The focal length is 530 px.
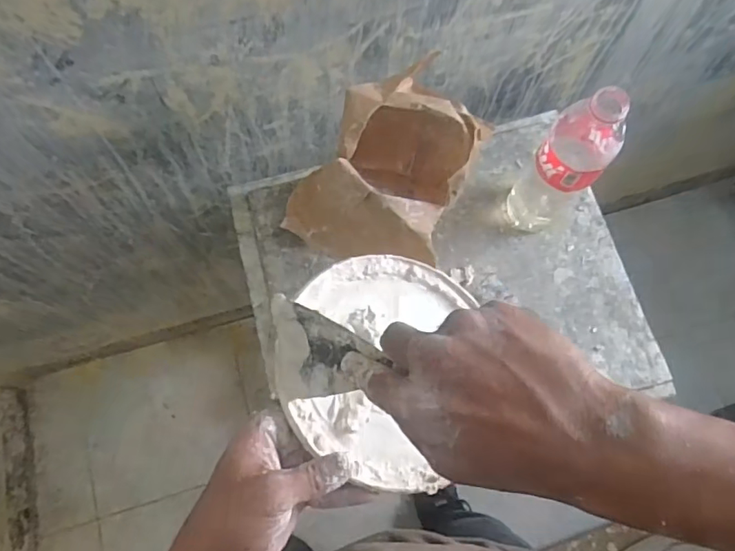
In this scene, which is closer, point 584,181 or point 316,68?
point 584,181

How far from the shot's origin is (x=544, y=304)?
613mm

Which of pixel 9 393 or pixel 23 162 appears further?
pixel 9 393

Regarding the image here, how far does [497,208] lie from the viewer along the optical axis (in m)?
0.657

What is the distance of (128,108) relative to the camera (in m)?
0.591

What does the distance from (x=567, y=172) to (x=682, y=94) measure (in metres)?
0.675

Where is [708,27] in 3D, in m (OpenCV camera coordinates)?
(0.520, -0.378, 0.807)

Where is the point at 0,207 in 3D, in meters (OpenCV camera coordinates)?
(-0.471, -0.087, 0.679)

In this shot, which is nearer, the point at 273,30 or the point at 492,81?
the point at 273,30

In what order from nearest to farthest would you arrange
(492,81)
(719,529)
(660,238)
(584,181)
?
(719,529) < (584,181) < (492,81) < (660,238)

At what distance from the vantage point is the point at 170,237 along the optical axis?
902mm

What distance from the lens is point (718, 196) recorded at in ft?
5.444

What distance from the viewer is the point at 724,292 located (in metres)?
1.604

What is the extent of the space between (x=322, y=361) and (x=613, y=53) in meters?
0.712

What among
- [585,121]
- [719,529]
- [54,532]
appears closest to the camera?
[719,529]

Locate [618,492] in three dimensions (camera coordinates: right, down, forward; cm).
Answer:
(10.5, 9.1, 22.1)

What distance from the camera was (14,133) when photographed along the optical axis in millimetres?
574

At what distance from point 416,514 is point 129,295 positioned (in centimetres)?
83.9

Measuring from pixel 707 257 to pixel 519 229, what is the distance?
4.340 ft

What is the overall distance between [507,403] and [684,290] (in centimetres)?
169.7

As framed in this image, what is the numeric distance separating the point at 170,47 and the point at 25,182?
0.906ft

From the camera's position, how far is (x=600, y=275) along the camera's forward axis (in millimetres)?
637

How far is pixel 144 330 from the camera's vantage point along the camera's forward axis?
1.384 meters
